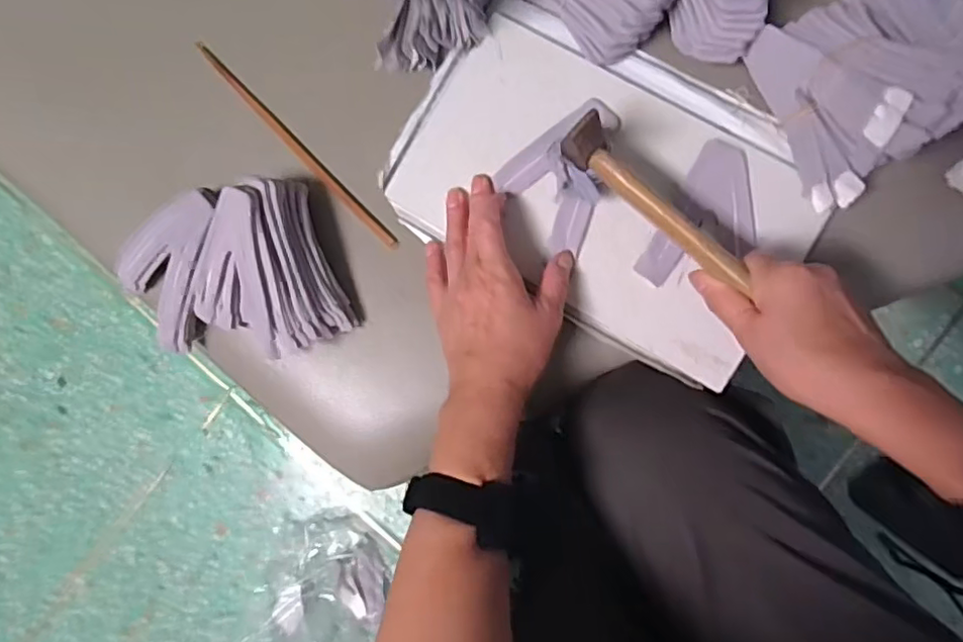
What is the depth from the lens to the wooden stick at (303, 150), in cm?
50.5
